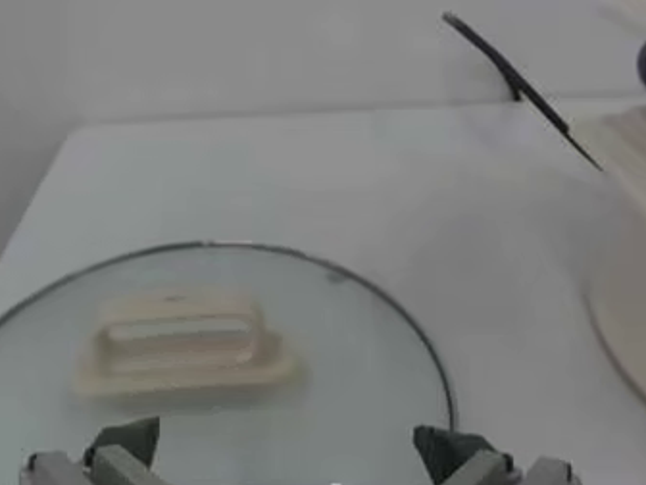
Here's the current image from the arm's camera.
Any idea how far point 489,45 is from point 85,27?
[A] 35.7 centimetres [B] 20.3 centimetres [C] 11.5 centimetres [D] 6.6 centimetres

A

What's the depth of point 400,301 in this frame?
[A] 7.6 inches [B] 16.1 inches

B

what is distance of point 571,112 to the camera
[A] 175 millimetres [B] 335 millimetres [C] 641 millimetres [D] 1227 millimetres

C

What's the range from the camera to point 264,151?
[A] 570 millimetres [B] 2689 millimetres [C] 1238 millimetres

A

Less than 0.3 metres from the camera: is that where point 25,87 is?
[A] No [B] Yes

A

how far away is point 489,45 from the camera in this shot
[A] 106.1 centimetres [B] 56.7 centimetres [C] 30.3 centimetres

B

